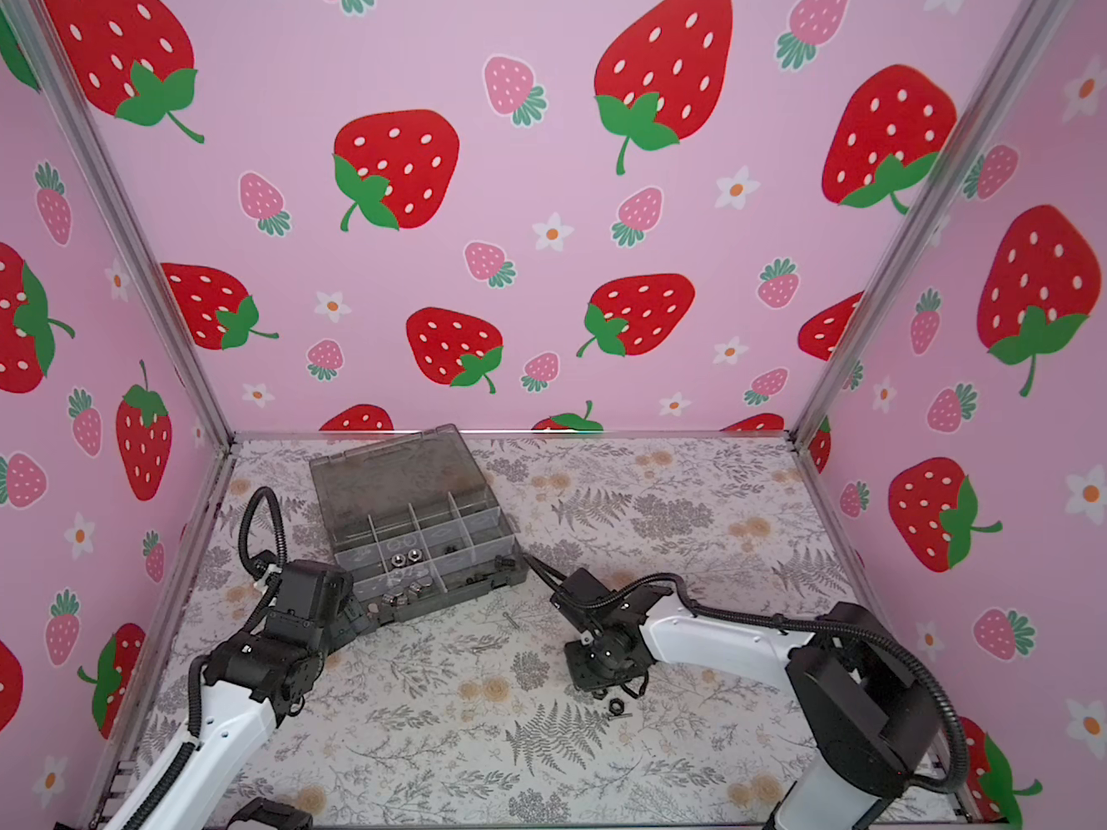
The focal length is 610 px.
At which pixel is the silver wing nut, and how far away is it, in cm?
(396, 599), 98.2 cm
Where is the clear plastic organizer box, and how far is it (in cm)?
(419, 526), 102.2 cm
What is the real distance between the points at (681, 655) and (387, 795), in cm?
45.3
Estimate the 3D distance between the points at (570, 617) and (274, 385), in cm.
75.2
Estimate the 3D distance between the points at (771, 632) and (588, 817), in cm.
41.7
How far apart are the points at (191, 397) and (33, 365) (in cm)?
40.5
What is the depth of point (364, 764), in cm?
83.8
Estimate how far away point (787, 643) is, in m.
0.514
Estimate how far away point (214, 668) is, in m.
0.541
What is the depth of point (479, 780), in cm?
82.6
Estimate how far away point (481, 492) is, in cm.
110.4
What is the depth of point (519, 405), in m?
1.211
